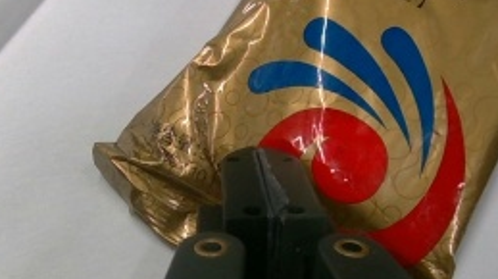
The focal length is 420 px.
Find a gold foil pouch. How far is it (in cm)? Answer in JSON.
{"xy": [362, 68], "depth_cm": 9.1}
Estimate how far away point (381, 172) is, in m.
0.09
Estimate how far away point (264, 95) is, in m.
0.10
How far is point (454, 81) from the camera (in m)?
0.09
